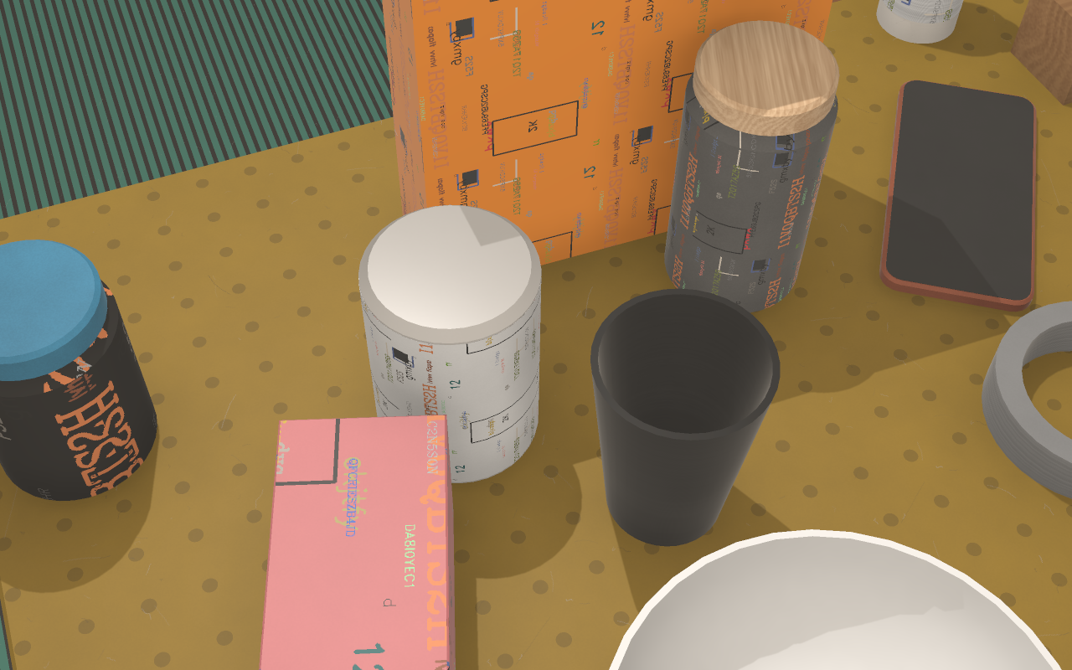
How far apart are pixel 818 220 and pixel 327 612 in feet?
1.166

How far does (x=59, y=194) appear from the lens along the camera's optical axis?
1897 mm

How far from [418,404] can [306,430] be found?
50mm

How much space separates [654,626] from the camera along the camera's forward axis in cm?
52.2

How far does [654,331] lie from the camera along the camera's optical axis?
0.571 metres

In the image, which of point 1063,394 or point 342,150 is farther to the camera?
point 342,150

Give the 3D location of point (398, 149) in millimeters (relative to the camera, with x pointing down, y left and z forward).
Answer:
(-90, 67, 669)

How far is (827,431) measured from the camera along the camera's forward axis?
63.8cm

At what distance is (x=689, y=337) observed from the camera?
0.575 metres

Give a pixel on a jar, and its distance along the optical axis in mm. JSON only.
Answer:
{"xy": [750, 162], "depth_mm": 593}

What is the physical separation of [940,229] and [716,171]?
0.164 meters

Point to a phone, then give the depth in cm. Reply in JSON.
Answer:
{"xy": [961, 197], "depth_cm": 72.1}

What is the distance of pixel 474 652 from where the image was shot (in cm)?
56.8

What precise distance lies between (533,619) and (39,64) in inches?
68.65

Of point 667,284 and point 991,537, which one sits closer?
point 991,537

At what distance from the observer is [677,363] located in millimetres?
587

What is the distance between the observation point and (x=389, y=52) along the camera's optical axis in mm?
620

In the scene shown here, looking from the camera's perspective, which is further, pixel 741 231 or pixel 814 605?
pixel 741 231

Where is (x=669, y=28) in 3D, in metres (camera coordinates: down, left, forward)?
(-0.135, -0.059, 0.604)
